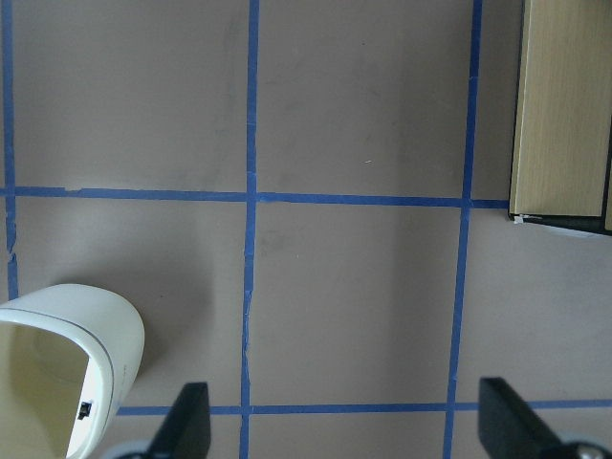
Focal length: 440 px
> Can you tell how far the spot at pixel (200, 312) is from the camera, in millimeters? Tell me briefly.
It's about 477 millimetres away.
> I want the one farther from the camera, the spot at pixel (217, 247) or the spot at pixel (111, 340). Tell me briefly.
The spot at pixel (217, 247) is farther.
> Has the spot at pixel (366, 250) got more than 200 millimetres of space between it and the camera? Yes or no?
yes
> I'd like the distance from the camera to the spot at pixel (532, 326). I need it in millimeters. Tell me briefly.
Roughly 512 millimetres.
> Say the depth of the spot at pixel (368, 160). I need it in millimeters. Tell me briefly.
It's roughly 475 millimetres from the lens.
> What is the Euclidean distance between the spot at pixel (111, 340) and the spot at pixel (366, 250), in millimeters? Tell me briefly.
Somewhere around 265 millimetres.
